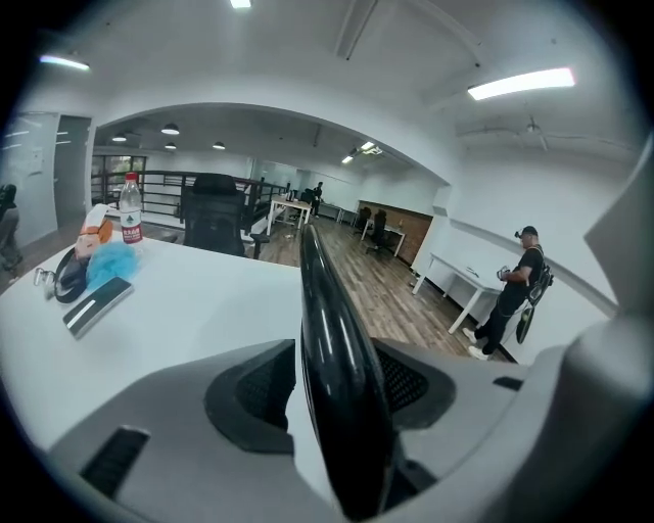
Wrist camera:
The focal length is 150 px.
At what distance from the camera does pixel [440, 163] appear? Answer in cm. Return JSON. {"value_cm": 231.0}
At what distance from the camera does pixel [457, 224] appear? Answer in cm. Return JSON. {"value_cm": 262.6}
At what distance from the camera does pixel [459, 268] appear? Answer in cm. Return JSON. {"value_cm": 180.4}
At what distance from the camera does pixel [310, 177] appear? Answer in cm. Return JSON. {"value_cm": 534.8}
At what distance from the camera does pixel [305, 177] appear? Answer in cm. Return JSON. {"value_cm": 533.6}
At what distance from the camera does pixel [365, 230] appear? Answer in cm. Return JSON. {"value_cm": 518.3}
